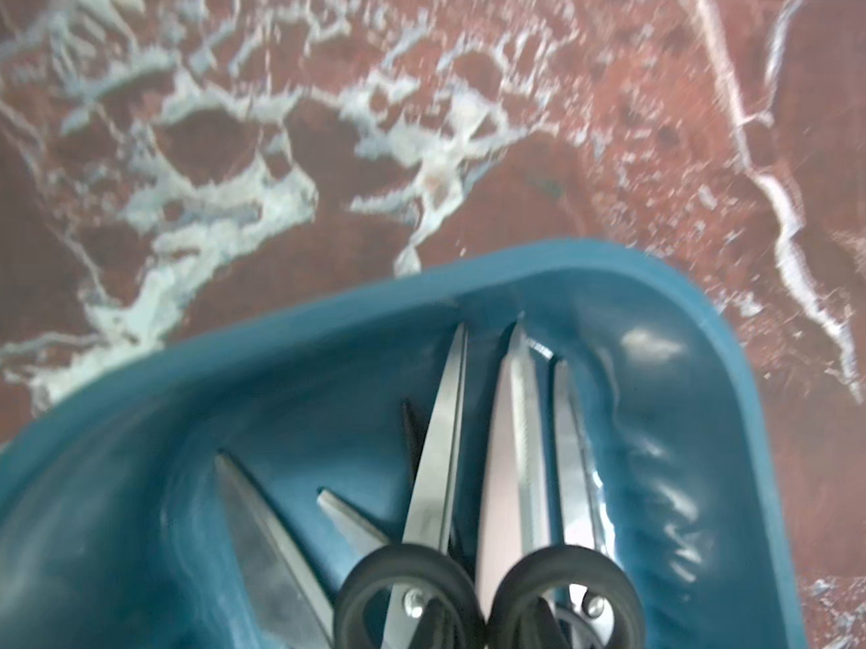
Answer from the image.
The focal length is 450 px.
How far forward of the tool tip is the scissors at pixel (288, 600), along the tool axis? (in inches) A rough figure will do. ~1 inch
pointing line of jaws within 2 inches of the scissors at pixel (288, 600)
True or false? false
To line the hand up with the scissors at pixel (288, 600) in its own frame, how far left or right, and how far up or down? 2.3 inches to the left; 1.3 inches down
